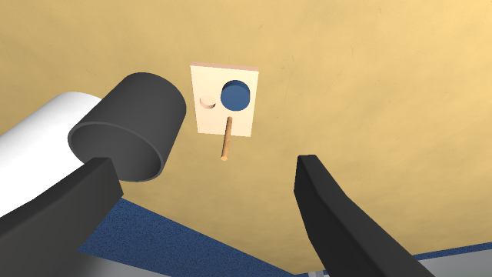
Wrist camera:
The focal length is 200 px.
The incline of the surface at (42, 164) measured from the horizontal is 90 deg.
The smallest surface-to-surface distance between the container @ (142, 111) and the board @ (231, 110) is 1 centimeter.
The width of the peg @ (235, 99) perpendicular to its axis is 3 centimeters.
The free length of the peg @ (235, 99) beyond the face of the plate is 1 centimeter.
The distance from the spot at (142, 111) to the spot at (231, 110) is 7 centimeters.
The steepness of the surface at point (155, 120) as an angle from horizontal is 90 deg.
